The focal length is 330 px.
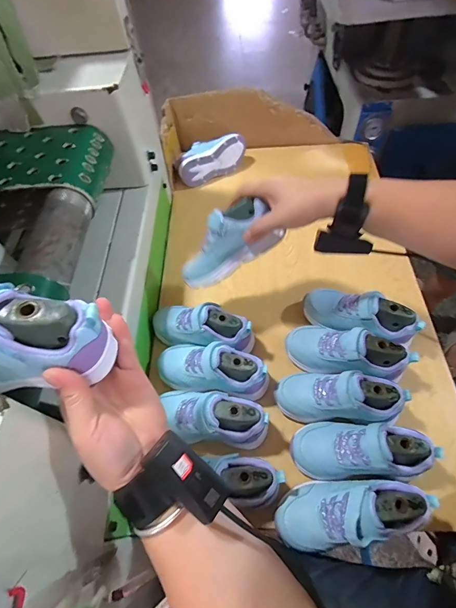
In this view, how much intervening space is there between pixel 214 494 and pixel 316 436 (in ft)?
0.76

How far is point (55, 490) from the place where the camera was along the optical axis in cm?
26.9

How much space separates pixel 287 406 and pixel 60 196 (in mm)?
408

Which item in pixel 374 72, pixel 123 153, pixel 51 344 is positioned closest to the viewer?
pixel 51 344

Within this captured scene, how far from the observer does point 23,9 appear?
0.46m

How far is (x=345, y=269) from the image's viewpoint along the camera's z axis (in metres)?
0.65

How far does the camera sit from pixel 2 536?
0.687 ft

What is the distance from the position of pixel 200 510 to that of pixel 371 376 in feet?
1.04

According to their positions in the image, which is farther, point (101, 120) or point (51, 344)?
point (101, 120)

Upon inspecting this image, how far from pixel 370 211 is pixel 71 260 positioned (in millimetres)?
359

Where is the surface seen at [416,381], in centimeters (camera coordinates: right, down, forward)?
(29.0, 12.0, 51.1)

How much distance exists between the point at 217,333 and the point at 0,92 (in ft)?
1.47

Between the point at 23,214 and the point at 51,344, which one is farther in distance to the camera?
the point at 23,214

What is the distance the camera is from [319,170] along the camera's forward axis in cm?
78.2

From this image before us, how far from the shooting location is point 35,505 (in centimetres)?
24.7

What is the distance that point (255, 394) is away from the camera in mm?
489

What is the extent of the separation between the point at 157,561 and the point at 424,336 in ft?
1.63

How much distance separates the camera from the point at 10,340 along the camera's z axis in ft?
0.77

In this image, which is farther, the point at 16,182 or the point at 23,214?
the point at 23,214

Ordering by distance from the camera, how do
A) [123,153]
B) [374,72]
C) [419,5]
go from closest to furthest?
[123,153]
[419,5]
[374,72]

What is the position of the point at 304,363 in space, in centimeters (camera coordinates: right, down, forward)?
(12.0, 9.4, 51.7)

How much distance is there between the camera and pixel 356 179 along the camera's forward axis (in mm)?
388

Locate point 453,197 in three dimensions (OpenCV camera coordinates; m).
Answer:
(0.237, -0.111, 0.352)
